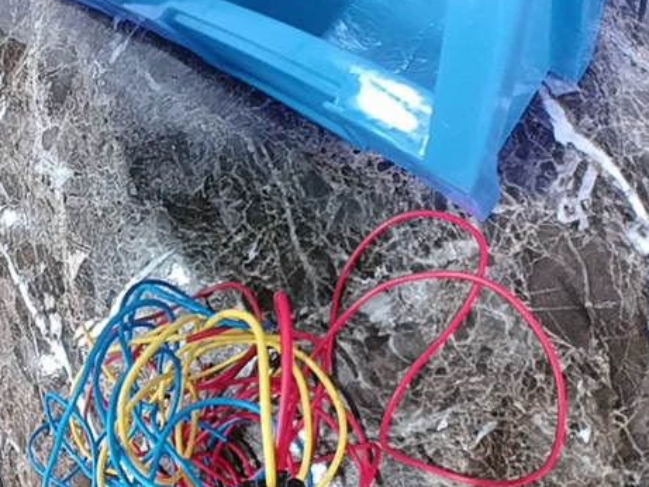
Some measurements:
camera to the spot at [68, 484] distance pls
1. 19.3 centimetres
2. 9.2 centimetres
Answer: 1.
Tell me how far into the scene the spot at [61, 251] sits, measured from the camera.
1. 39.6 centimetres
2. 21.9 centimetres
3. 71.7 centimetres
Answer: 2.
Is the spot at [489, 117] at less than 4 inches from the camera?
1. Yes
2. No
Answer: 1.
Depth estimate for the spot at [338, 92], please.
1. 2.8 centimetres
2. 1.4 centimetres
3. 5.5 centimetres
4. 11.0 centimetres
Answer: 4.
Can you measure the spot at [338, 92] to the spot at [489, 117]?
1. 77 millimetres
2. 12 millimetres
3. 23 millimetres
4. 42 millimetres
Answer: 4.
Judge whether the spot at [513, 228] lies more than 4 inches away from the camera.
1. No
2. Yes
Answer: 2.
